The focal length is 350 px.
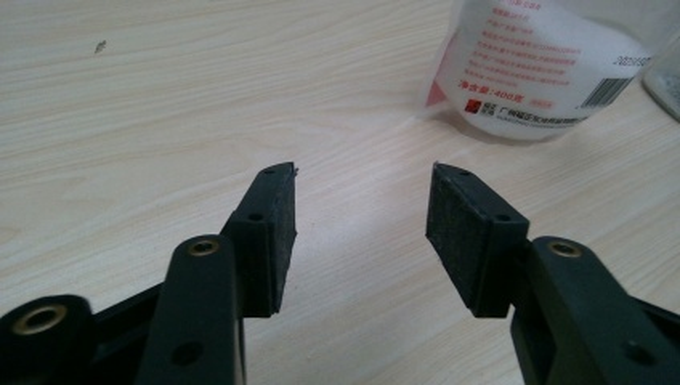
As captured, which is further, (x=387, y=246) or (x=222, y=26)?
(x=222, y=26)

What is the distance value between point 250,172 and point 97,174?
83mm

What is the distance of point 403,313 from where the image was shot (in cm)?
16.3

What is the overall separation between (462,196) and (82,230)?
17.9 centimetres

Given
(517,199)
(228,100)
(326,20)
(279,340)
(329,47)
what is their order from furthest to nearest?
1. (326,20)
2. (329,47)
3. (228,100)
4. (517,199)
5. (279,340)

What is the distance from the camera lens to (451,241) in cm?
9.8

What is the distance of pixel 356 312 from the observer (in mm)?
161

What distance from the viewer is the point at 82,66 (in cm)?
23.9

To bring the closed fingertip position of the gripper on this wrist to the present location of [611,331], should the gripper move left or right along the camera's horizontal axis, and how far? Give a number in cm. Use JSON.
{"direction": "right", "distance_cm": 3.1}

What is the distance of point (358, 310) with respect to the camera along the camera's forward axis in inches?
6.36

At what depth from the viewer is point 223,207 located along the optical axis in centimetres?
18.6

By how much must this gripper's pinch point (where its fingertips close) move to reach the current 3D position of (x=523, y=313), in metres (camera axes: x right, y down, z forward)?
(0.029, 0.024, -0.038)

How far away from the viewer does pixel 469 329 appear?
0.161 metres

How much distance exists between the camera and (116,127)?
0.211 metres

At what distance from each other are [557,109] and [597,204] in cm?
6.4

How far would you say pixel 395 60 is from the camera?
0.278 metres

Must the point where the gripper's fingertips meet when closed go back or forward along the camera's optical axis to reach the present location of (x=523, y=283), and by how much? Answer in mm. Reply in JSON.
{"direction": "back", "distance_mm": 36}

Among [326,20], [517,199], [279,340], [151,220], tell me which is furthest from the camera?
[326,20]

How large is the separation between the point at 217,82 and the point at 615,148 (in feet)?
0.928

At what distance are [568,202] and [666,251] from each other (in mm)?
55

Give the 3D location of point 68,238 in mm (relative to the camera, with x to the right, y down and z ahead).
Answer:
(-132, 22, 168)

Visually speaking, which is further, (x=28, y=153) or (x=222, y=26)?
(x=222, y=26)

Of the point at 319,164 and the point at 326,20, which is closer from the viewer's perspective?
the point at 319,164

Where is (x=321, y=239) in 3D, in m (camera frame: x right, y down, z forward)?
(-0.009, 0.024, 0.181)

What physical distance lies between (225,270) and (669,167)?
0.302 meters

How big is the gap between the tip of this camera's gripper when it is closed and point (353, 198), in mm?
86

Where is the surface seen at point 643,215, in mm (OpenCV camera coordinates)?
(185, 14, 210)
